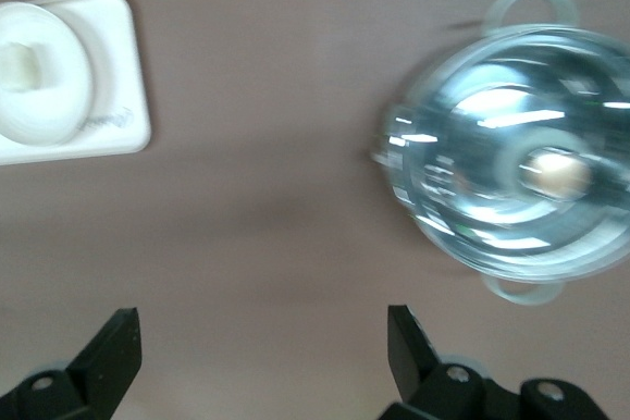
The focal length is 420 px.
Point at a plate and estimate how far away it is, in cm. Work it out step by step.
Position in the image: (56, 110)
Edge pixels: (33, 3), (55, 159)
Apparent size = sqrt((55 - 33)^2 + (159 - 3)^2) = 158 px
Real size ≈ 22.2 cm
Distance = focal length * real size / apparent size = 420 * 22.2 / 158 = 59.0 cm
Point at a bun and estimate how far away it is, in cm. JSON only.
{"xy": [20, 66], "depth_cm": 60.0}
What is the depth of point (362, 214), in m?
0.562
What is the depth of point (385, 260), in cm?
56.8
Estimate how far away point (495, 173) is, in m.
0.386
